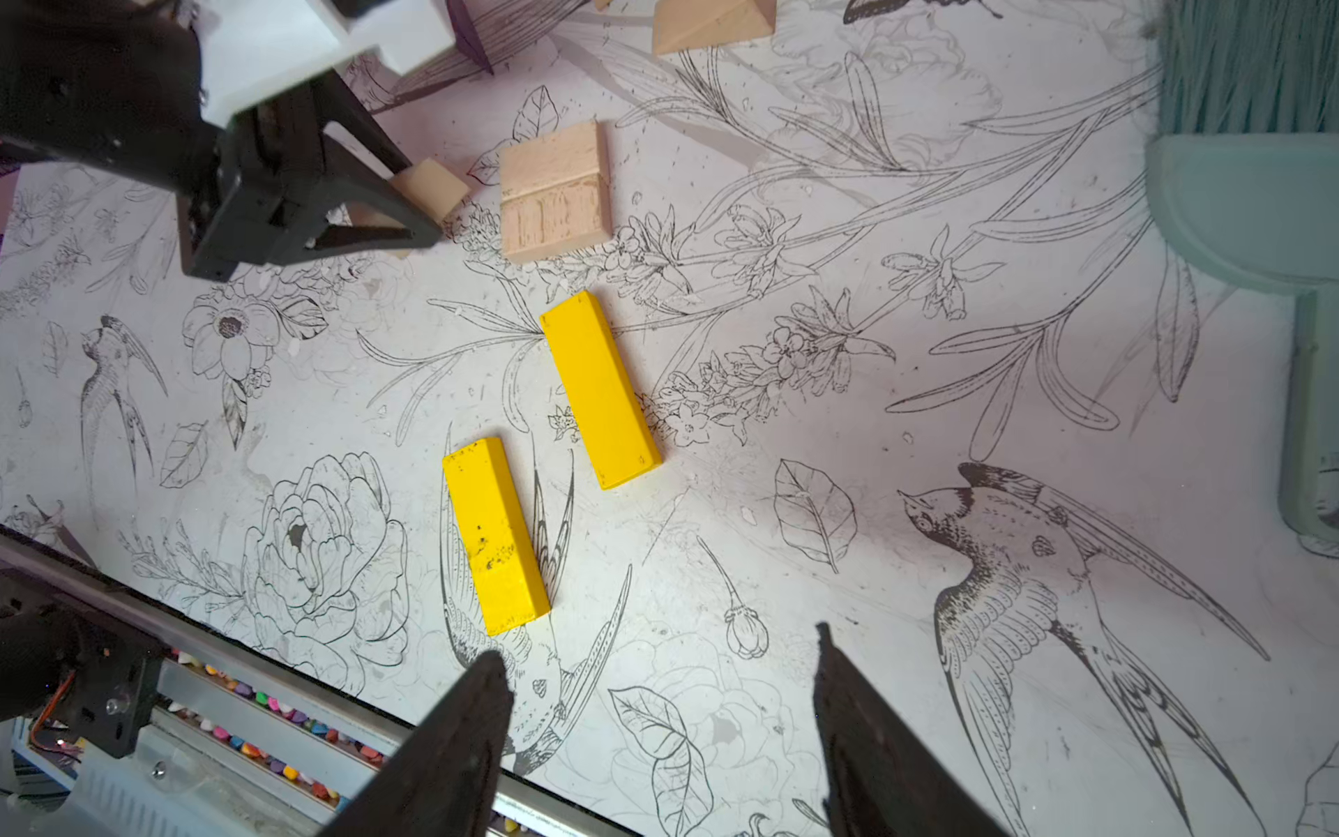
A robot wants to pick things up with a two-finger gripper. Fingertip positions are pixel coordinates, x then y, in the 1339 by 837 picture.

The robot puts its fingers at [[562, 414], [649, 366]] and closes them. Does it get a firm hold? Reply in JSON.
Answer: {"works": true}

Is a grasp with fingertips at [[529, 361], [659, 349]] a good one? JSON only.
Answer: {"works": true}

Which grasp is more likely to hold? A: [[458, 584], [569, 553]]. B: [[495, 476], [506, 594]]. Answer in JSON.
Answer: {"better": "A", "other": "too_narrow"}

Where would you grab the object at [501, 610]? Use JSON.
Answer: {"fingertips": [[460, 561], [544, 506]]}

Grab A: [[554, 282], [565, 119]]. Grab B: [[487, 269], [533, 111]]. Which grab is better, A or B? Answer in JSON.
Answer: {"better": "A", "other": "slips"}

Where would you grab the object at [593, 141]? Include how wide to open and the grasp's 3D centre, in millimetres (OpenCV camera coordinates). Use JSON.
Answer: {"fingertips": [[495, 216], [628, 181]], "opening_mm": 82, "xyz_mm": [-55, -109, 262]}

